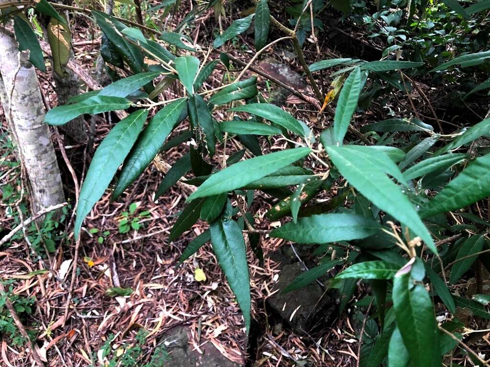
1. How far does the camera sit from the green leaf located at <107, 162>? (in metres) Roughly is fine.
0.51 m.
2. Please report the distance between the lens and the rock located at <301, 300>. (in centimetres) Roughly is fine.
106 cm.
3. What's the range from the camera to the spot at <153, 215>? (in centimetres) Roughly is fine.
123 cm.
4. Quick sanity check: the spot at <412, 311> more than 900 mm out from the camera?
No.
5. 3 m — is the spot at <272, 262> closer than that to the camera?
Yes.
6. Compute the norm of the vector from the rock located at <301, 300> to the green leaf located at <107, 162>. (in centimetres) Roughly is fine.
67 cm.
